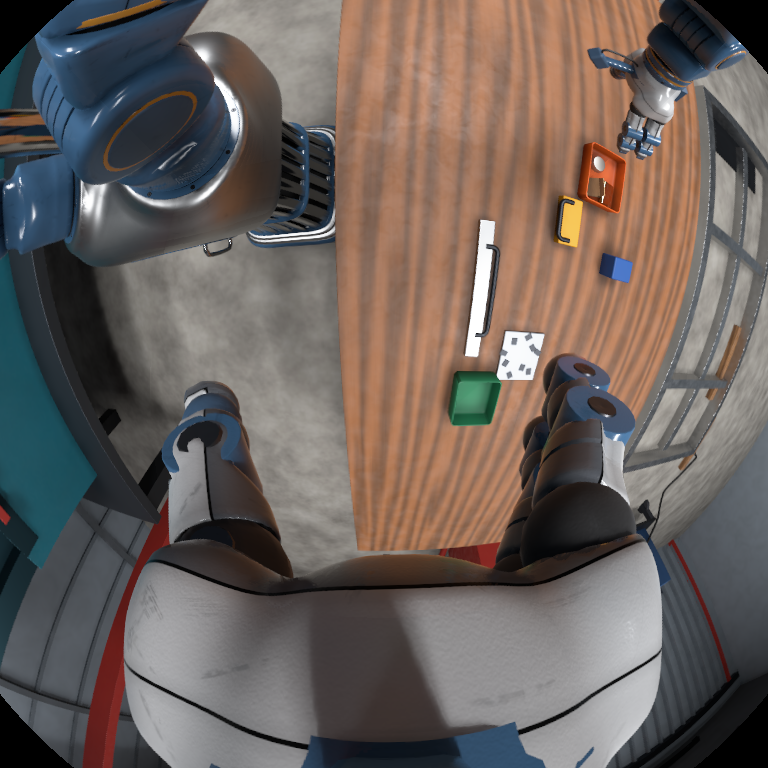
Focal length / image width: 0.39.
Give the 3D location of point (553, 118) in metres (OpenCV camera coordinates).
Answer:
(0.328, -0.513, 0.342)

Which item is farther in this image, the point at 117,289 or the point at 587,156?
the point at 117,289

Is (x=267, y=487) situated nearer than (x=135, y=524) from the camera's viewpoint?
Yes

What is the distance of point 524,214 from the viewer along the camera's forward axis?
45.9 centimetres

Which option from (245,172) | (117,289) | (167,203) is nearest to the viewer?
(167,203)

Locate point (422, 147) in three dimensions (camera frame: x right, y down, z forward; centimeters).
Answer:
(6.7, -41.1, 40.1)

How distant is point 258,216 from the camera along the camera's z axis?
0.395m

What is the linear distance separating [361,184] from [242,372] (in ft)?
4.682

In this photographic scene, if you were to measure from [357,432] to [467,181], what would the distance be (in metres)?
0.604

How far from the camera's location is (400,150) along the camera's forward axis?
0.404 m

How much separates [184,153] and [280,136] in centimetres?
31.4

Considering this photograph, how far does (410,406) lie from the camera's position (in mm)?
688

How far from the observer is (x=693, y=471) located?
2545 millimetres

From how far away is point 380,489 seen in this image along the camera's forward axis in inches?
33.40

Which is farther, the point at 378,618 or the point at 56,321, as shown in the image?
the point at 56,321

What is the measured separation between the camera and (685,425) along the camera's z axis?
1.991 m

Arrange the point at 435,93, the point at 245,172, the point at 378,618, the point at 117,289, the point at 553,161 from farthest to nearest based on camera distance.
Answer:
the point at 117,289
the point at 553,161
the point at 435,93
the point at 245,172
the point at 378,618

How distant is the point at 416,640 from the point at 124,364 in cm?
238.1

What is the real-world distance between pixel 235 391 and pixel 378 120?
1652mm

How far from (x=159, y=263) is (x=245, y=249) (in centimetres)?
56.6

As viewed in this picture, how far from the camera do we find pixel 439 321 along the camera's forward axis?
57.9cm

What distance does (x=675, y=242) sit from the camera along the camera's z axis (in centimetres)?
44.1

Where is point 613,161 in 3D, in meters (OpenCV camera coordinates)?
(0.486, -0.471, 0.367)
